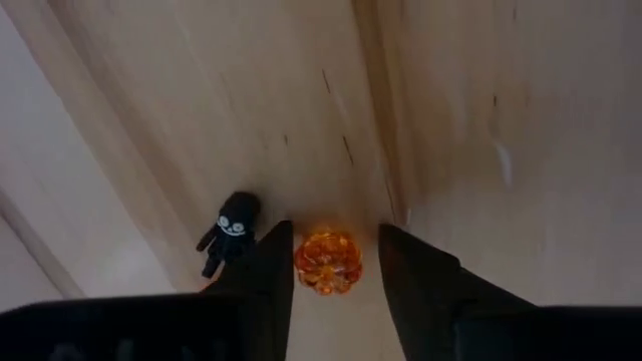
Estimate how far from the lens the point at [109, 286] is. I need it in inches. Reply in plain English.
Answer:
The camera is separated from the point at [109, 286] by 5.1 in.
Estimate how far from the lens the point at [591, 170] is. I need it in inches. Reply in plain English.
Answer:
The camera is separated from the point at [591, 170] by 3.6 in.
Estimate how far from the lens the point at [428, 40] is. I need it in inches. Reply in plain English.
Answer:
The camera is separated from the point at [428, 40] by 3.2 in.
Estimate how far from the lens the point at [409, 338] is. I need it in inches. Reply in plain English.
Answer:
The camera is separated from the point at [409, 338] by 3.2 in.
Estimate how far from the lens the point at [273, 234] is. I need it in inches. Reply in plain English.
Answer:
The camera is separated from the point at [273, 234] by 3.7 in.
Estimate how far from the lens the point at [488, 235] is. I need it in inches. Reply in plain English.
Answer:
The camera is separated from the point at [488, 235] by 4.1 in.
